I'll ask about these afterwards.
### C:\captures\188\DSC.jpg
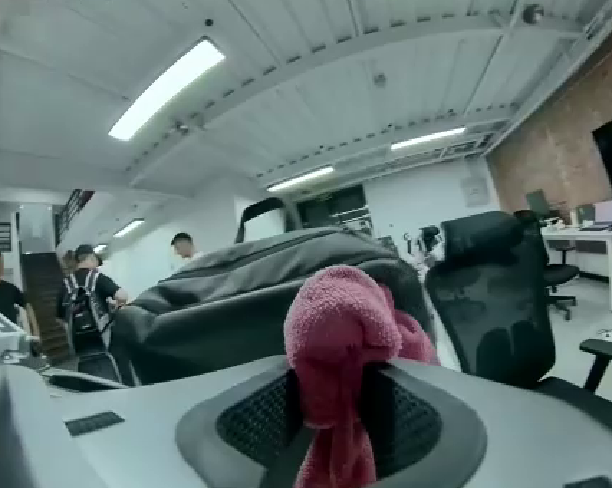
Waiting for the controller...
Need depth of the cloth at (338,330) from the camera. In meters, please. 0.08 m
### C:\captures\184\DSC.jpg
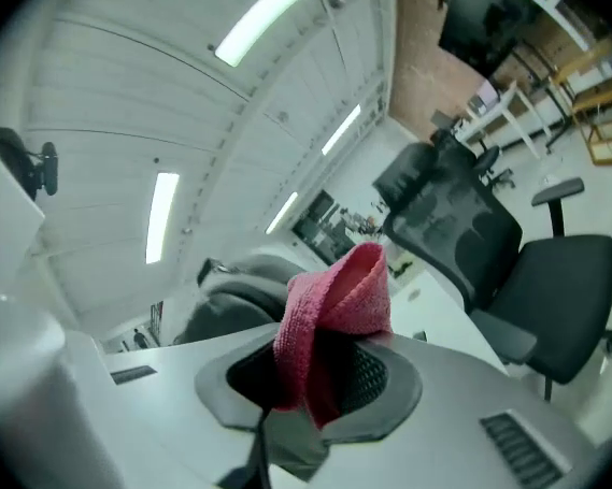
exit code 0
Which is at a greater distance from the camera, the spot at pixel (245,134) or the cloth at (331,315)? The spot at pixel (245,134)
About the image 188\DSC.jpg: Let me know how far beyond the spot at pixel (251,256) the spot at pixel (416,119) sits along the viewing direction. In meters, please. 2.80 m
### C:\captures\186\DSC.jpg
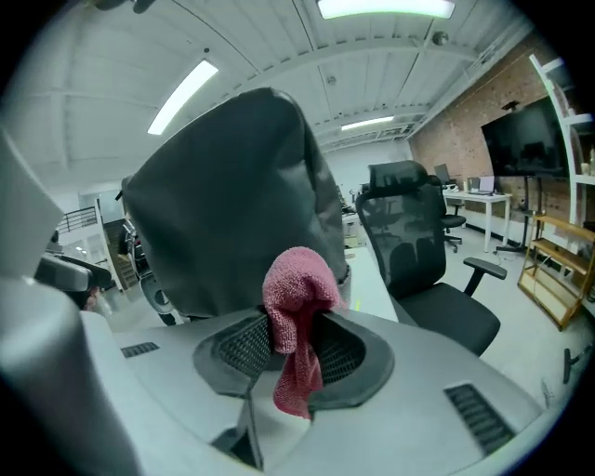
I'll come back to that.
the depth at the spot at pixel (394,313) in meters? 0.25 m
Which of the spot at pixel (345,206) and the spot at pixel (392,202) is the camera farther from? The spot at pixel (345,206)
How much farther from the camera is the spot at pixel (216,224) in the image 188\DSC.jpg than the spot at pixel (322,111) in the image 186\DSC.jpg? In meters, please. 1.25 m
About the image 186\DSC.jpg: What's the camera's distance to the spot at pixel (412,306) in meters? 0.53 m
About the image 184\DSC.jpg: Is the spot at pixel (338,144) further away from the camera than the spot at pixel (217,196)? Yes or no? Yes
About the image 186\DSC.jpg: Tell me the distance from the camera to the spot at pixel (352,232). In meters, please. 2.72 m
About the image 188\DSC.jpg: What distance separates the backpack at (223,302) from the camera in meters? 0.15 m
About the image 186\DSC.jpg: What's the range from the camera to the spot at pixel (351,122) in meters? 2.67 m
